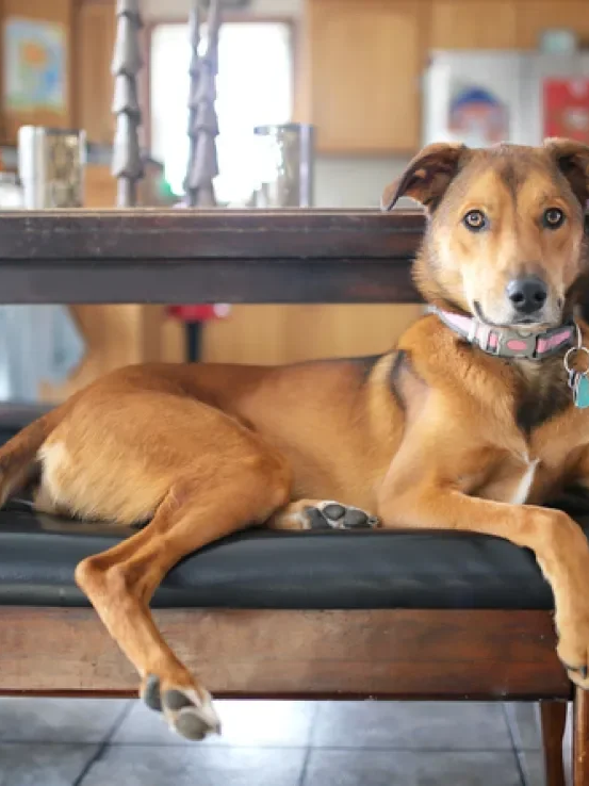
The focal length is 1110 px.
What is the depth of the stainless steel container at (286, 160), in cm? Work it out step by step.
Edge pixels: (284, 123), (284, 208)
Real size ≈ 14.6 cm
Size in the image = 208 - 123 = 85 px
Depth = focal length × real size / size in the image = 1110 × 14.6 / 85 = 190.7 cm
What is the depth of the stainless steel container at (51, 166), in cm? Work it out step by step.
Edge pixels: (50, 127), (50, 208)
Real size ≈ 13.4 cm
Size in the image = 208 - 127 = 81 px
Depth = focal length × real size / size in the image = 1110 × 13.4 / 81 = 183.6 cm
